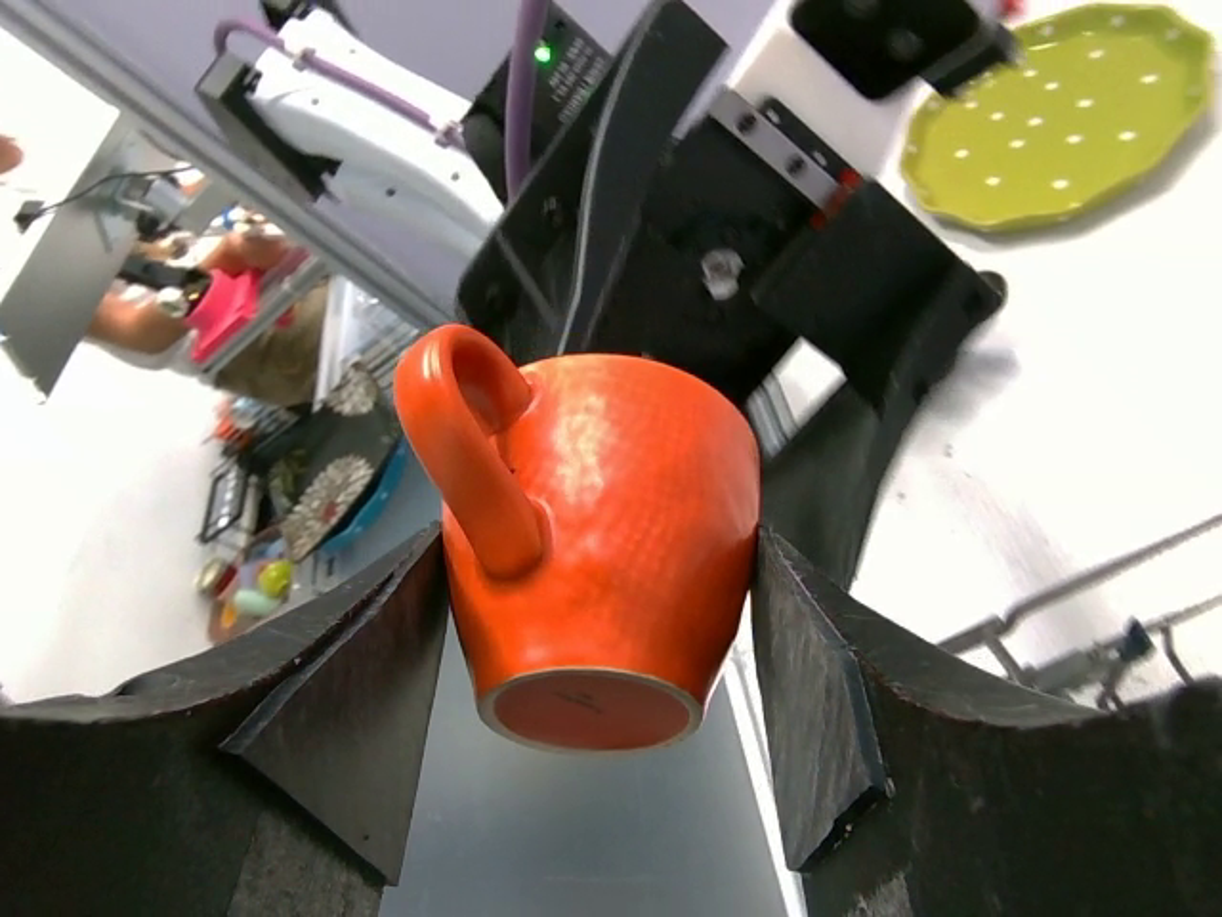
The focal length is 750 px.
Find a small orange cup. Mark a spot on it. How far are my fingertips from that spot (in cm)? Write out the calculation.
Where the fingertips would meet: pixel (599, 548), depth ≈ 14.9 cm
Small orange cup: pixel (611, 518), depth ≈ 11.9 cm
Ahead = object depth - fingertip depth = 11.9 - 14.9 = -3.0 cm
Right of the fingertips ≈ 0.3 cm
Down from the fingertips ≈ -0.8 cm
Distance = √(ahead² + right² + down²) = √((-3.0)² + 0.3² + (-0.8)²) = 3.1 cm
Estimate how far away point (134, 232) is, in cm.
88.6
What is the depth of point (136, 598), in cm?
224.3
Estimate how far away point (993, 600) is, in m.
0.419
